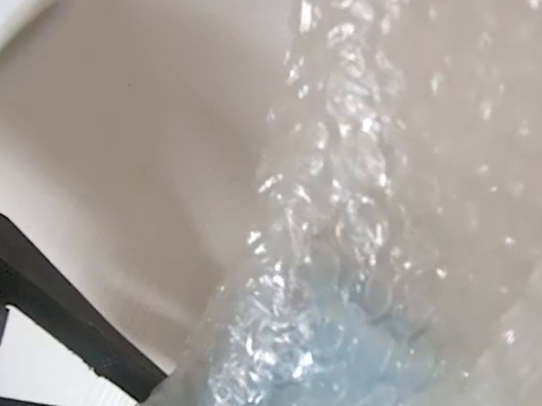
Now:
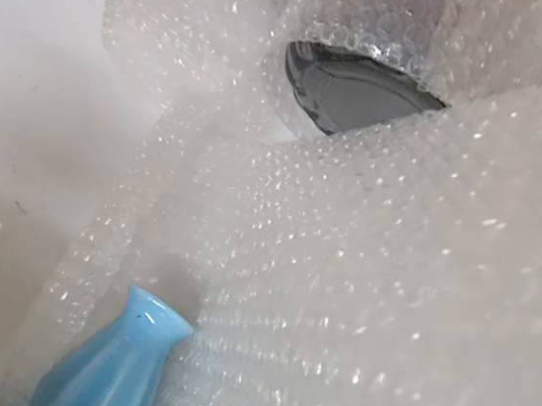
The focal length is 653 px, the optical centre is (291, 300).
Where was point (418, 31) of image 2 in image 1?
out of view
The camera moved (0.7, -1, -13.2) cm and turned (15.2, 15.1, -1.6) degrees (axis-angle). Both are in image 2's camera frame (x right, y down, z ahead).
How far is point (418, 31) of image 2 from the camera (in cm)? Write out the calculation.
Same point in image 1: out of view, so can't triangulate
Estimated depth ≈ 23.6 cm
